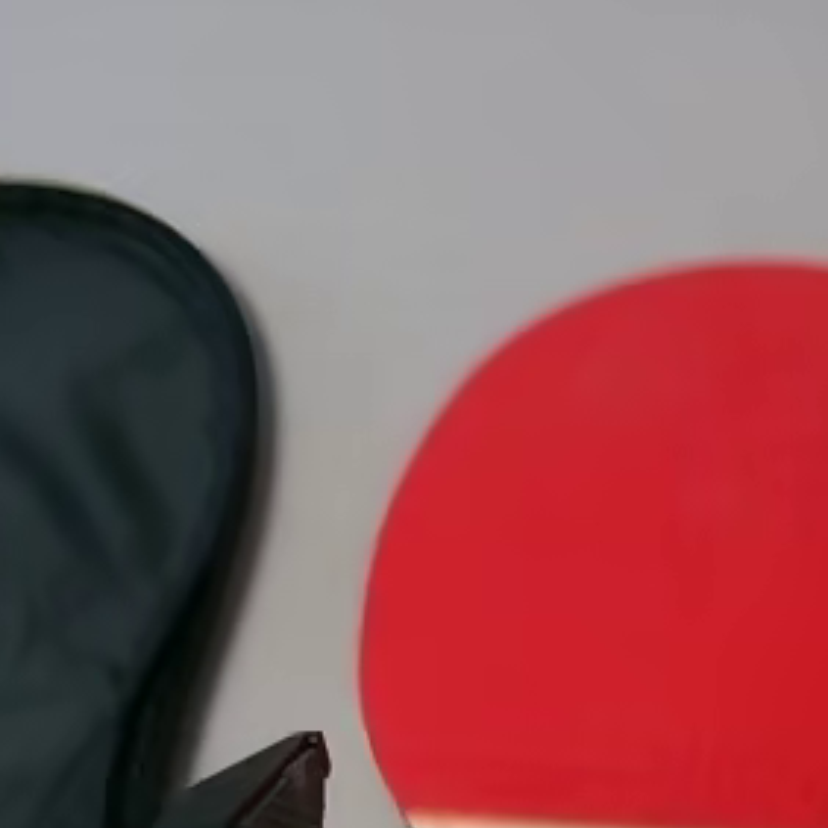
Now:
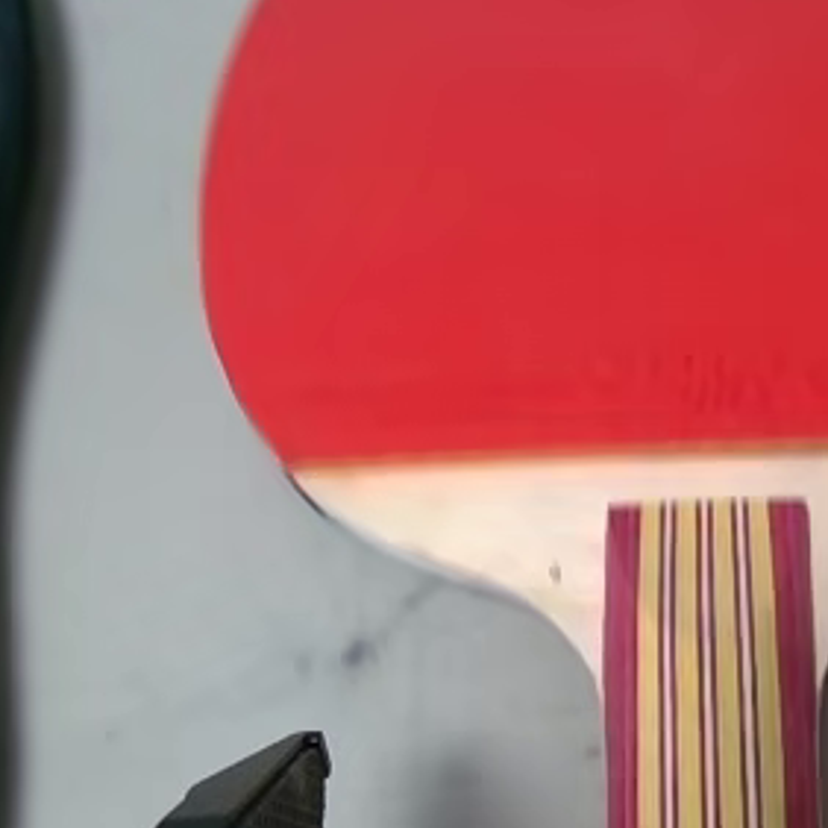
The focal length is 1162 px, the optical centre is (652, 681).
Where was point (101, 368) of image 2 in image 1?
[267, 695]
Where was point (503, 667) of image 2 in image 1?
out of view
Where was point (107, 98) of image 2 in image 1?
[302, 483]
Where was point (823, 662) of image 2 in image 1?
out of view
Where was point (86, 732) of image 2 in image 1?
out of view
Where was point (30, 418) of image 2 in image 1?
[207, 727]
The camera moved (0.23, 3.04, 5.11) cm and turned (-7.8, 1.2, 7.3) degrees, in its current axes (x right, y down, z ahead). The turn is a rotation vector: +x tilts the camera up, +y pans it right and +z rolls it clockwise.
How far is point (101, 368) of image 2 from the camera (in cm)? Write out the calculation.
In image 1: (267, 695)
Lens distortion: small
Corrected for the turn = (267, 695) rotated by (7.8, -1.2, -7.3) degrees = (233, 587)
Shift in y = 587 - 368 = 219 px
Pixels from centre = 587 - 681 = -94 px
Depth = (focal length * move down - pixels from centre * move ahead) / shift = (1162 * 3.04 - (-94) * 5.11) / 219 = (3532.48 - (-480.34)) / 219 = 4012.82 / 219 = 18.3 cm
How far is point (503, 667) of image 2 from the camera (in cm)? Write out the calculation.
In image 1: out of view, so can't triangulate
Depth ~ 16.4 cm
